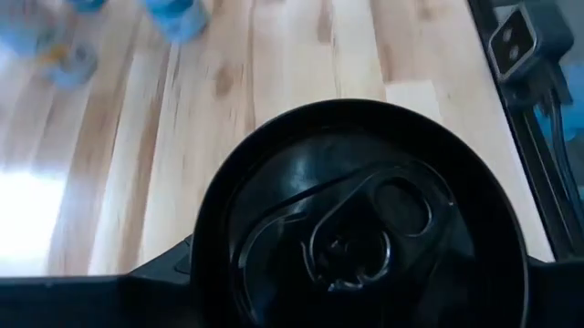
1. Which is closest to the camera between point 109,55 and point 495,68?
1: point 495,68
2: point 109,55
1
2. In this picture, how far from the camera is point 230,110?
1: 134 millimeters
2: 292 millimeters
2
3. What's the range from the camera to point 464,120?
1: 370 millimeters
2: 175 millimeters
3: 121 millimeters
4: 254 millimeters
4
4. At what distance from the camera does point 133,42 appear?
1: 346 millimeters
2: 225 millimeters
1
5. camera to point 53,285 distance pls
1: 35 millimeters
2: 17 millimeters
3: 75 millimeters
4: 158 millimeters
1
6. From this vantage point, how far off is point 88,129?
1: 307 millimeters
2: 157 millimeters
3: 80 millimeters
1
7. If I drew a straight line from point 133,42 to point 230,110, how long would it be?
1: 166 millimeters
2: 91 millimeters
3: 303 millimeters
1
